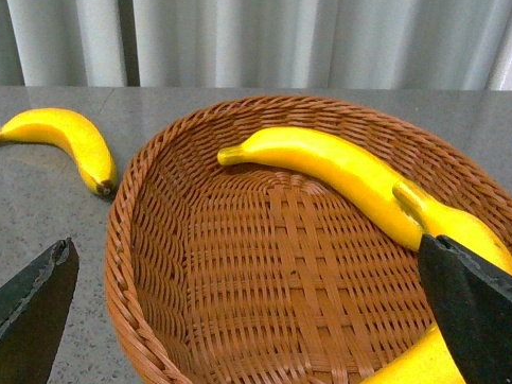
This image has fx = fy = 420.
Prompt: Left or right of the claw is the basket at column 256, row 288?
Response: right

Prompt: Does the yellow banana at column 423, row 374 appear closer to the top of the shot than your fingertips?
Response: no

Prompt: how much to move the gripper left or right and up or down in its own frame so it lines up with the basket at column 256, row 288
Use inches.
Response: 1.1 to the right, 5.7 down

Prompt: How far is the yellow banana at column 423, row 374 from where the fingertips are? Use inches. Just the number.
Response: 5.5

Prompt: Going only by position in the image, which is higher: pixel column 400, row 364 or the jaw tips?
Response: the jaw tips

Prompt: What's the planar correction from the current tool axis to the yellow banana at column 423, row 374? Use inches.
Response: 3.5 to the right, 4.1 down

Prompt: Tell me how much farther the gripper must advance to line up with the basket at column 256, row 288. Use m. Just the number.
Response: 0.118

